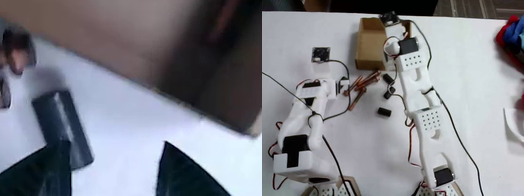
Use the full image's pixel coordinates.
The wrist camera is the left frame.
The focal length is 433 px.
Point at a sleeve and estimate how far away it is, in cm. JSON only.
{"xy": [63, 126], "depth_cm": 17.8}
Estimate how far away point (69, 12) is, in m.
0.190
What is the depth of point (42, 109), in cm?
17.9
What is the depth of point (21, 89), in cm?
19.4
